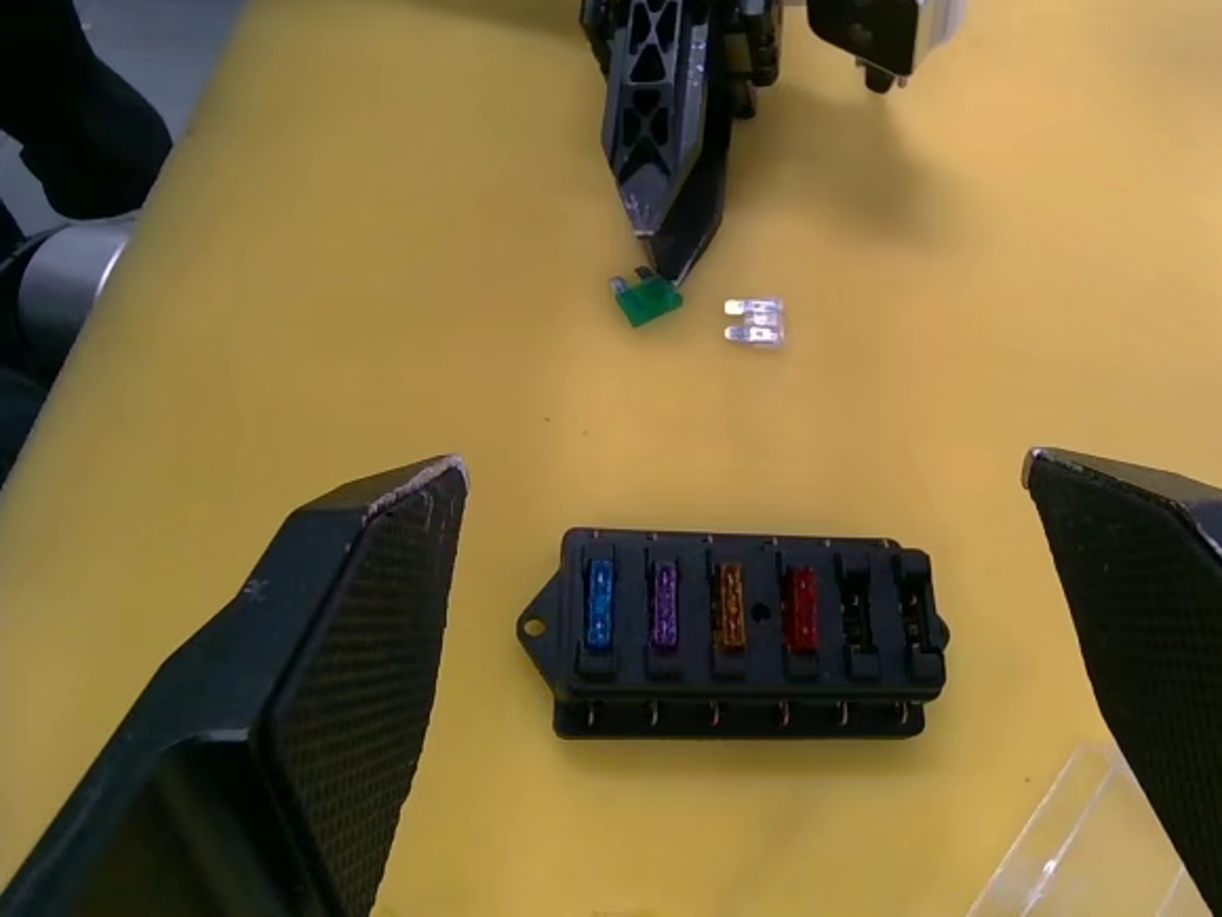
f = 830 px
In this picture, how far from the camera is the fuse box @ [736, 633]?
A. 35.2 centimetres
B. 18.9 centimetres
B
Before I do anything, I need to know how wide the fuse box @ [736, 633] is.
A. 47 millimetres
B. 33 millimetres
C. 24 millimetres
A
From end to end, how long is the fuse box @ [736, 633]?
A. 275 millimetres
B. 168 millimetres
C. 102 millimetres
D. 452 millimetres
C
